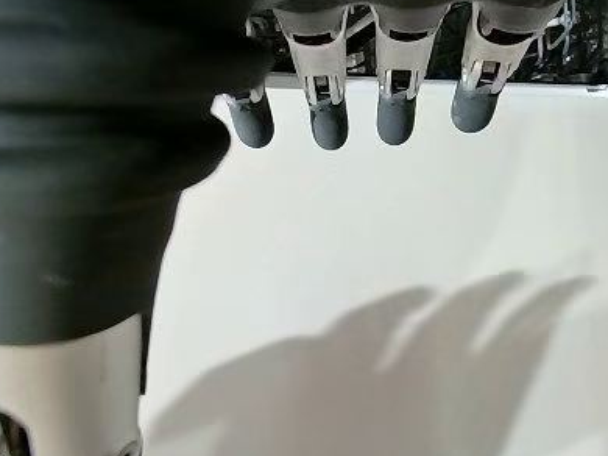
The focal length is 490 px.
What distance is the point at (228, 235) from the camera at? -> About 24.9 cm
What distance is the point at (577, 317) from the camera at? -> About 40.8 cm
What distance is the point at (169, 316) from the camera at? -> About 23.2 cm
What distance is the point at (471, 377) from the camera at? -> About 33.8 cm
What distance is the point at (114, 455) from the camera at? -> About 7.9 cm
